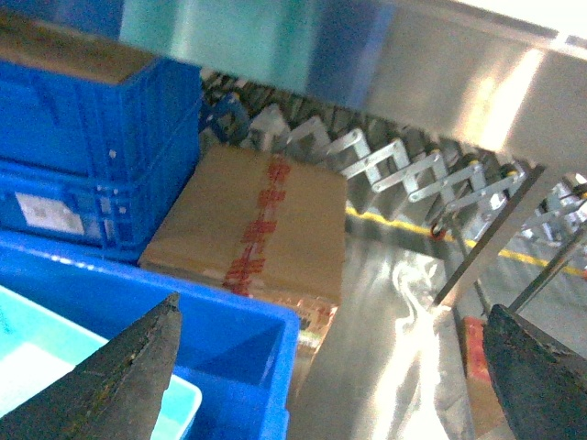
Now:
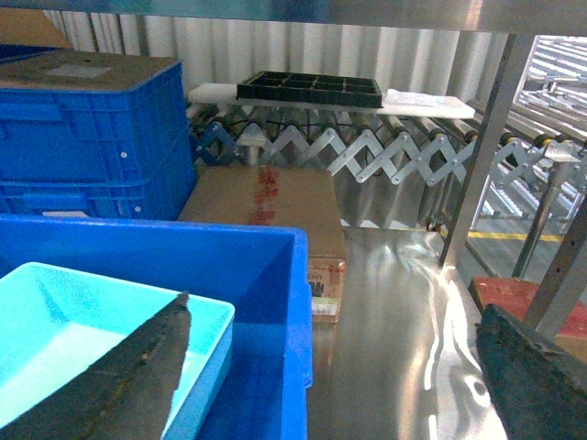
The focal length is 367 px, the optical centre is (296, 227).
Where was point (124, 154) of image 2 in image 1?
[113, 153]
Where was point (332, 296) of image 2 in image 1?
[317, 332]
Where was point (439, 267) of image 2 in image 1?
[434, 305]
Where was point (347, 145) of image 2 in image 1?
[371, 150]
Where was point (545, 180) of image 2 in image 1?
[571, 233]
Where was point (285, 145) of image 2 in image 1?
[304, 135]
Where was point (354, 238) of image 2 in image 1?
[355, 250]
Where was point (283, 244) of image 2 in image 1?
[272, 326]
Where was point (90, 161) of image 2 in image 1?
[72, 153]
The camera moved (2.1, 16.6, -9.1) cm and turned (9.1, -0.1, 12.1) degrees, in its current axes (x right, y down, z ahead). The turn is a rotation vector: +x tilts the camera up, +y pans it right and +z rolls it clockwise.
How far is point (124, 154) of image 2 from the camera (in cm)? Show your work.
In image 1: (113, 153)
Lens distortion: small
With the camera's turn undone = (113, 153) rotated by (-9.1, 0.1, -12.1) degrees = (111, 251)
Disparity in y = 251 − 154 = 97 px
Pixels from centre = 251 − 227 = 24 px
Depth = (focal length × move down − pixels from centre × move ahead) / disparity = (367 × 16.6 − 24 × (-9.1)) / 97 = (6092.2 − (-218.4)) / 97 = 6310.6 / 97 = 65.1 cm
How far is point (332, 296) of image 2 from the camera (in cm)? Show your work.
In image 1: (317, 332)
Lens distortion: small
With the camera's turn undone = (317, 332) rotated by (-9.1, 0.1, -12.1) degrees = (348, 391)
Disparity in y = 391 − 296 = 95 px
Pixels from centre = 391 − 227 = 164 px
Depth = (focal length × move down − pixels from centre × move ahead) / disparity = (367 × 16.6 − 164 × (-9.1)) / 95 = (6092.2 − (-1492.4)) / 95 = 7584.6 / 95 = 79.8 cm
